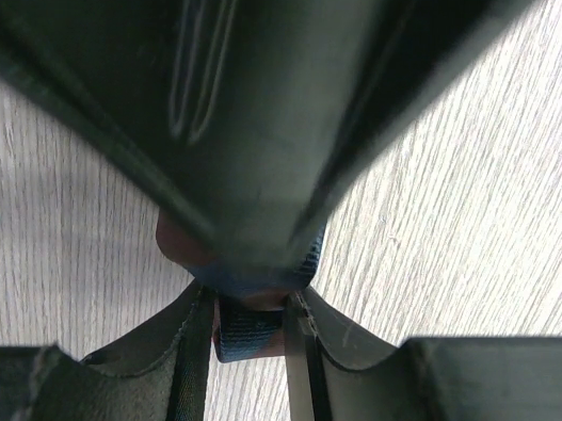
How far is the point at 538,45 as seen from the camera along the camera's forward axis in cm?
14.4

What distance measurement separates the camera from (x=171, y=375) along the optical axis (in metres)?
0.06

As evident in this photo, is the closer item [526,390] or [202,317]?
[526,390]

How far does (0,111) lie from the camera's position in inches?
4.57

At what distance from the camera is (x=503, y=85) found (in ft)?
0.48

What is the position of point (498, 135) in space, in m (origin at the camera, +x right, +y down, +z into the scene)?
(0.078, -0.027, 0.154)

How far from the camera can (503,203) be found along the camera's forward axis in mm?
166

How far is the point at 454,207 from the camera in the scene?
162mm

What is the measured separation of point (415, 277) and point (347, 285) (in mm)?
29

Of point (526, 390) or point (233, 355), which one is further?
point (233, 355)

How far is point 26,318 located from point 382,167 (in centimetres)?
13.6

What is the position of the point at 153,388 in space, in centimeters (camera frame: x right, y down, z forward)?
(-1.5, 2.1, 4.8)

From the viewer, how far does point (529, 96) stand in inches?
5.94

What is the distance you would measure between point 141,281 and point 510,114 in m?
0.14

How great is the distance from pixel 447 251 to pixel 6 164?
159 millimetres

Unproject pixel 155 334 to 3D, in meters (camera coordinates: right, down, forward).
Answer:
(-0.026, 0.026, 0.085)

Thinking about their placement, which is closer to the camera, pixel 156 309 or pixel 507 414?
pixel 507 414

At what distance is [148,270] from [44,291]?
0.04 meters

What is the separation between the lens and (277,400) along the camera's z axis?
181 millimetres

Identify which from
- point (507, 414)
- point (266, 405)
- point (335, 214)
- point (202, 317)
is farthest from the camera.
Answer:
point (266, 405)

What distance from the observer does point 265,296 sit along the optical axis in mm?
119

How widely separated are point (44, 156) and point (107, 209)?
24mm

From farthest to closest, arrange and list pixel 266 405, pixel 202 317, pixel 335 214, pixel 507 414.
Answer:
pixel 266 405
pixel 335 214
pixel 202 317
pixel 507 414
